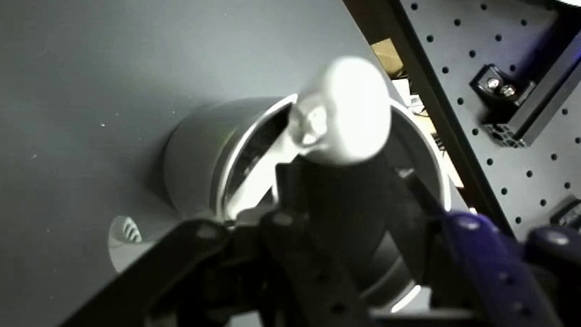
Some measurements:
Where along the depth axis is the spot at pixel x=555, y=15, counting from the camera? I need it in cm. roughly 48.0 centimeters
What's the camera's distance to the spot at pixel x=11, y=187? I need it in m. roughly 0.357 meters
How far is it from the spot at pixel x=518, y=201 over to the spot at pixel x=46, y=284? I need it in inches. roughly 15.7 inches
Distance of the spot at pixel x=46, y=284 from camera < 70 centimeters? yes
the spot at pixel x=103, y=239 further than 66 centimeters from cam no
